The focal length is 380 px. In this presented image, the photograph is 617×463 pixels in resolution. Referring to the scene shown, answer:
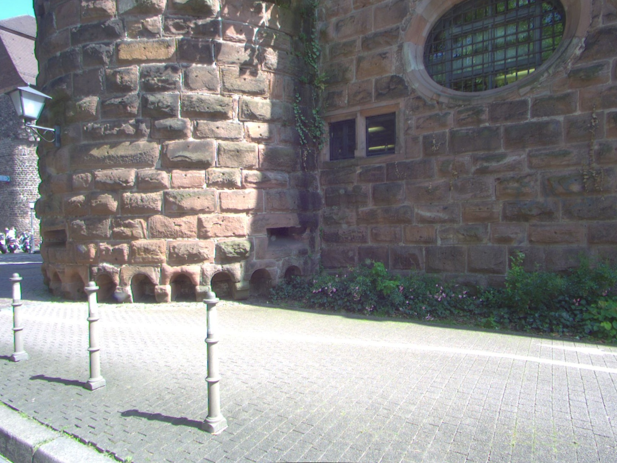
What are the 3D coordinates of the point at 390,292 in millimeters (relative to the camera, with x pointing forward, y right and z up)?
(5999, 1309, -930)

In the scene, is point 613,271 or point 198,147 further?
point 198,147

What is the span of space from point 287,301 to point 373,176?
2.88 meters

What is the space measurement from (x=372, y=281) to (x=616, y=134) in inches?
163

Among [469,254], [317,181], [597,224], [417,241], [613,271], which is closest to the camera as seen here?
[613,271]

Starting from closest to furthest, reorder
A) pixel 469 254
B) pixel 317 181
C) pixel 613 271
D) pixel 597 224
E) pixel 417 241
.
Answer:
pixel 613 271 → pixel 597 224 → pixel 469 254 → pixel 417 241 → pixel 317 181

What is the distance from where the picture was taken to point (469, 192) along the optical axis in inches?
259

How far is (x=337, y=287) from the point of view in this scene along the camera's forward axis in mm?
6686

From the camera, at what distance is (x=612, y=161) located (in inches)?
218

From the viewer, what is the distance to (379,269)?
6.33 m

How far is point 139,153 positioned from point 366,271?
4.54 m

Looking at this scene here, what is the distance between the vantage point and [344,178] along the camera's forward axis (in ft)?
25.6

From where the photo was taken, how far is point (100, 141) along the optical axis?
6.95 m

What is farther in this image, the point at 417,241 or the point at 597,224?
the point at 417,241

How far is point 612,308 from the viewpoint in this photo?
4708mm

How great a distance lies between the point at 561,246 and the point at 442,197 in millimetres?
1976

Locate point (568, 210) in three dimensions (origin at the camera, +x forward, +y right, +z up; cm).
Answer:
(585, 403, 31)

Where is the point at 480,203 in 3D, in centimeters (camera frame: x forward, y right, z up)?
(650, 296, 46)

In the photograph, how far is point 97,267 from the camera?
6929 millimetres

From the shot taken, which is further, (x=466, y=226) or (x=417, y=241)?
(x=417, y=241)

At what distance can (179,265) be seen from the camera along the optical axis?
6821 mm

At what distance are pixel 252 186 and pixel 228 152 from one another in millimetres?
726

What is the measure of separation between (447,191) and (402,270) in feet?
5.34
